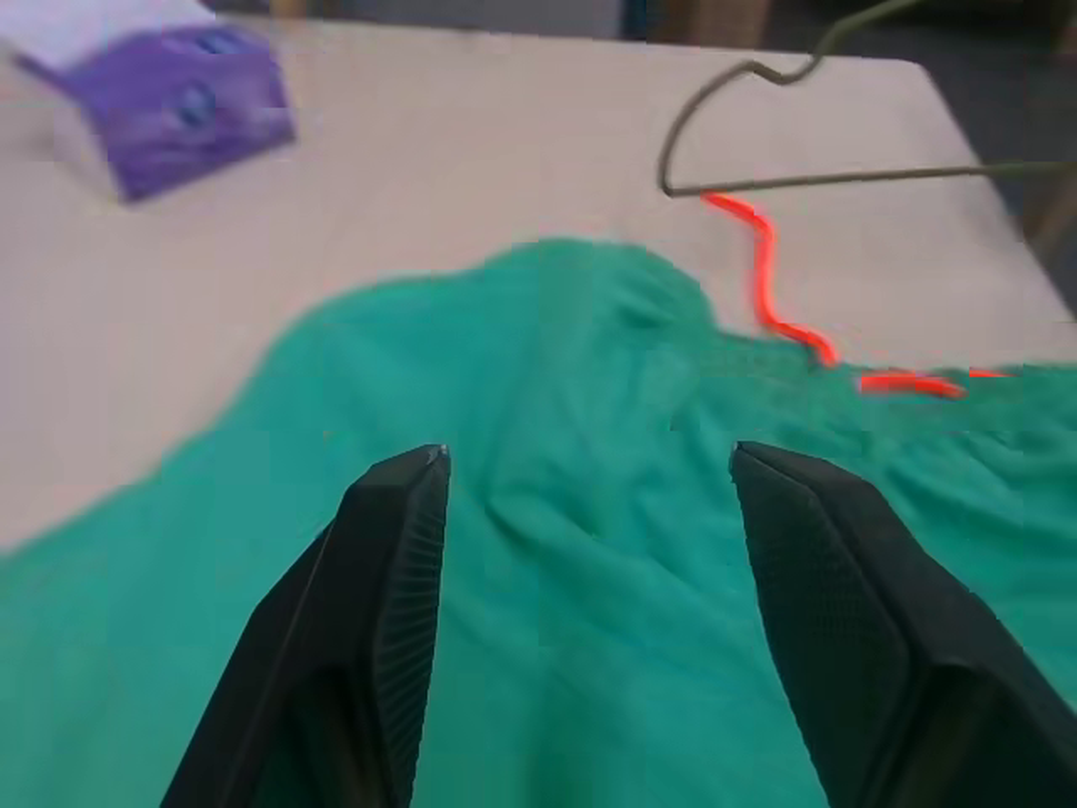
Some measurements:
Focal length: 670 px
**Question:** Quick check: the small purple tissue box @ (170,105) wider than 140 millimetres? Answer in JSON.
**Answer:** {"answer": false}

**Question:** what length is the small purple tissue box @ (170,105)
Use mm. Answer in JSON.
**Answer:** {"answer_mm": 131}

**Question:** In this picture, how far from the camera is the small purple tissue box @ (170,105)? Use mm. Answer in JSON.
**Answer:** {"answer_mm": 361}

